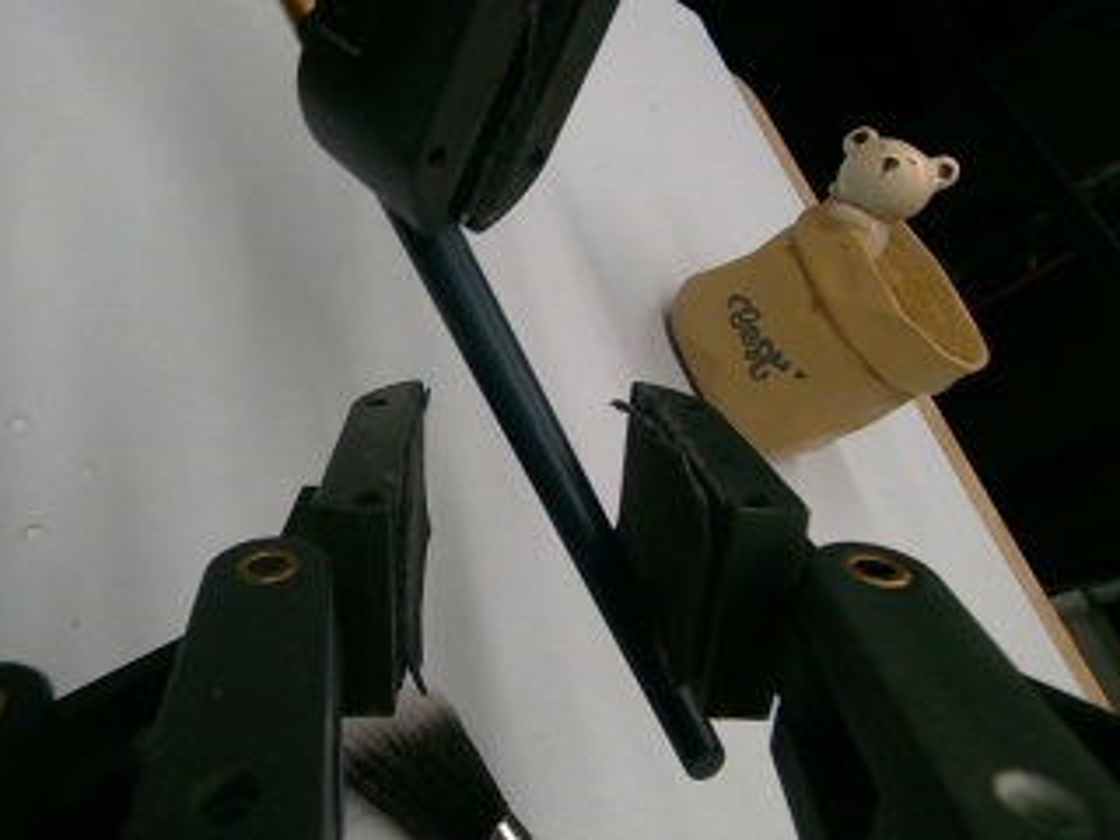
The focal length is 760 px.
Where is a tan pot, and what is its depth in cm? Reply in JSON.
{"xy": [820, 330], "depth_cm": 25.0}
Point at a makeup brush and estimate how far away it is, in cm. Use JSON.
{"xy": [414, 761], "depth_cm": 13.7}
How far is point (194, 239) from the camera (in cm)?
18.9
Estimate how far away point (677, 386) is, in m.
0.287
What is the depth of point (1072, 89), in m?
1.374
